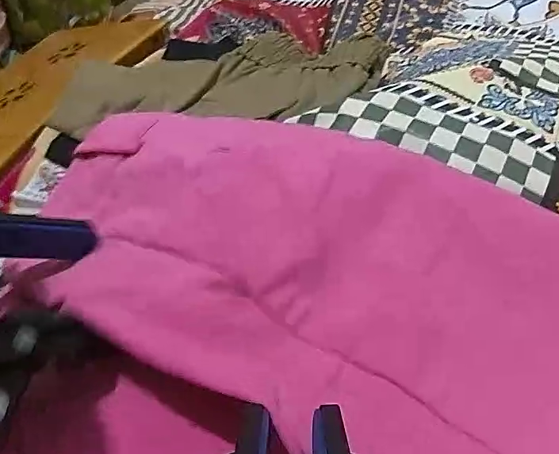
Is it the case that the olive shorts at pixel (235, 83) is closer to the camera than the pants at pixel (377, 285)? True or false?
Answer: false
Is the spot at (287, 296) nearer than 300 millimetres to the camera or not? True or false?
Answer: true
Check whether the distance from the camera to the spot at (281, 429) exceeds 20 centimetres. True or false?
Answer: false
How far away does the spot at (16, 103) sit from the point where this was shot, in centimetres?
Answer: 69.1 centimetres
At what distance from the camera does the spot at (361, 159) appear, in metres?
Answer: 0.191 metres
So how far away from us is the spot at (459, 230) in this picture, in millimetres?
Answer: 173 millimetres
